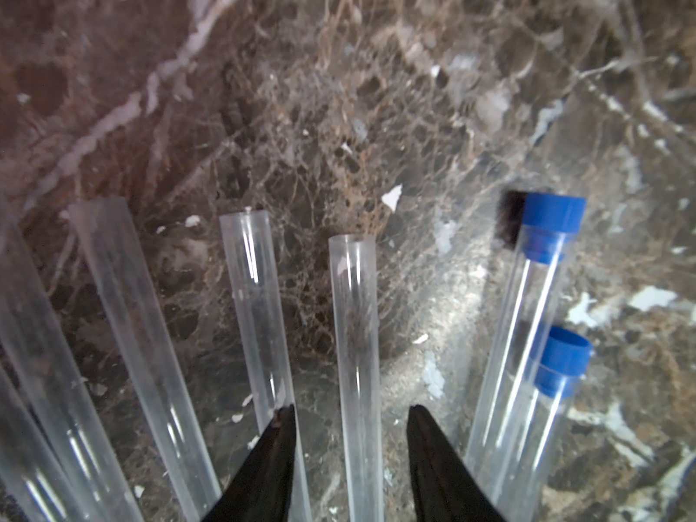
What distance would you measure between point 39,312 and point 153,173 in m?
0.07

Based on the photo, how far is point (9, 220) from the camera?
10.3 cm

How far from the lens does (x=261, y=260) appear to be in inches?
4.10

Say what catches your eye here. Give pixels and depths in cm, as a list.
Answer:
- marble counter (344,90): 9.2 cm

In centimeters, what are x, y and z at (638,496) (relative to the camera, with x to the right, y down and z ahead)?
(12.1, 9.2, 12.4)

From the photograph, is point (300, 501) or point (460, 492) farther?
point (300, 501)

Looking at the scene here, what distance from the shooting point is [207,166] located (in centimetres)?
9.9

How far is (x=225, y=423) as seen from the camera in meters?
0.12

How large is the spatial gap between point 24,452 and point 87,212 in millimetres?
110

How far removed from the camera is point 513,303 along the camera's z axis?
10.6 cm

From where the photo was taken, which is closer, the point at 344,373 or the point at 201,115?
the point at 201,115

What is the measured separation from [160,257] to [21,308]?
61 millimetres

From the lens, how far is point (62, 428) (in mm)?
125

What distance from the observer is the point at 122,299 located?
0.11 metres

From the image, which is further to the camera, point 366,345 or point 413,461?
point 366,345

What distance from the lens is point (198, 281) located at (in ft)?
0.35

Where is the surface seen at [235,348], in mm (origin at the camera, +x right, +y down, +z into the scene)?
(-44, 31, 114)

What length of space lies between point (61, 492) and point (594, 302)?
23.5 cm
